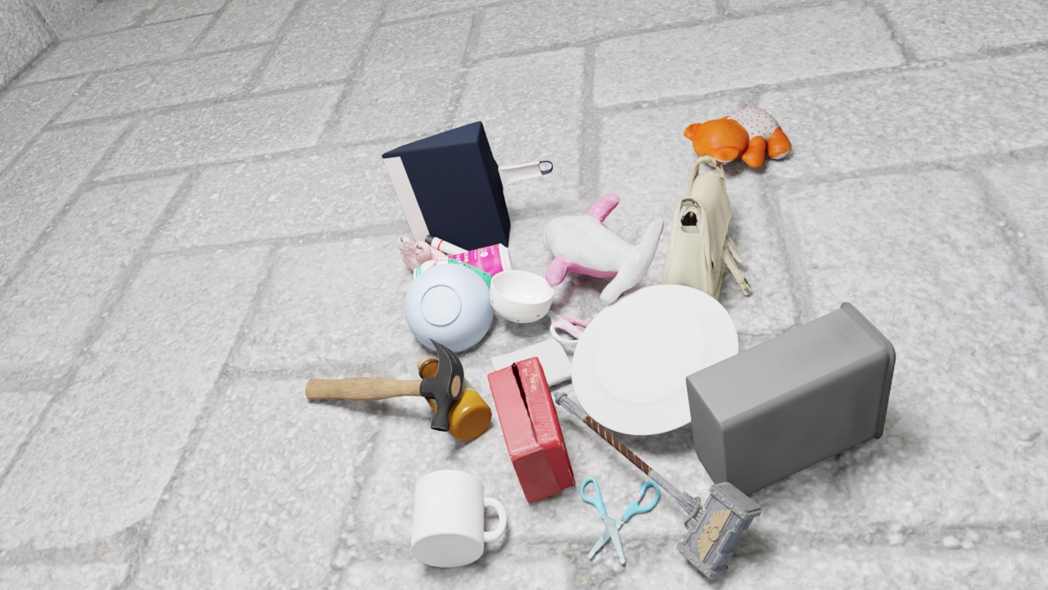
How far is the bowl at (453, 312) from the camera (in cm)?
121.5
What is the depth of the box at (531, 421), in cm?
102.6
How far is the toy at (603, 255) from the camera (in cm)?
123.8
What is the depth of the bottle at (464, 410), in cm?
114.2
